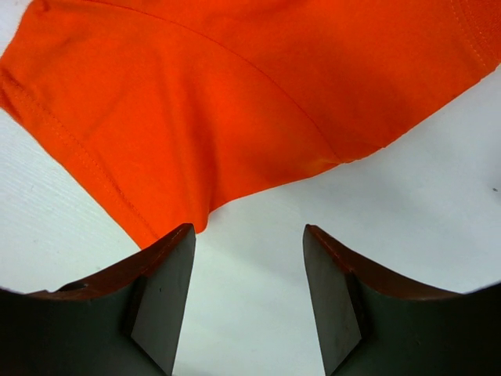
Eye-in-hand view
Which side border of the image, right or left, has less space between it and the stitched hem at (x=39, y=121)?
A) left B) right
A
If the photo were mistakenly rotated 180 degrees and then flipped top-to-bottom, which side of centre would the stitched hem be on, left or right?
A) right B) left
A
